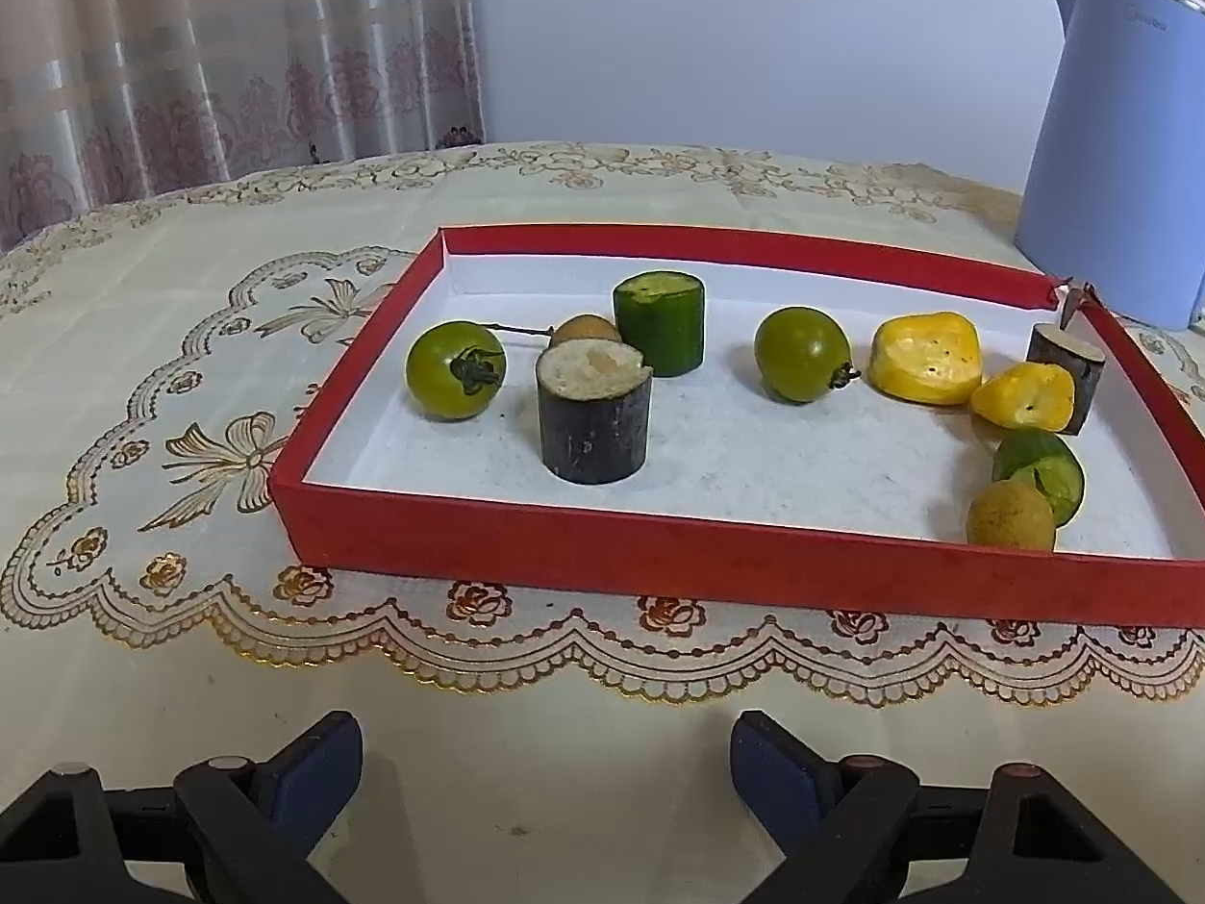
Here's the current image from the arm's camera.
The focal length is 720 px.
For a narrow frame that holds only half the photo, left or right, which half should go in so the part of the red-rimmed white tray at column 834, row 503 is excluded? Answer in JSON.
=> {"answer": "left"}
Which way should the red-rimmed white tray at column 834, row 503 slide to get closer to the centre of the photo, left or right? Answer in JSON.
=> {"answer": "left"}
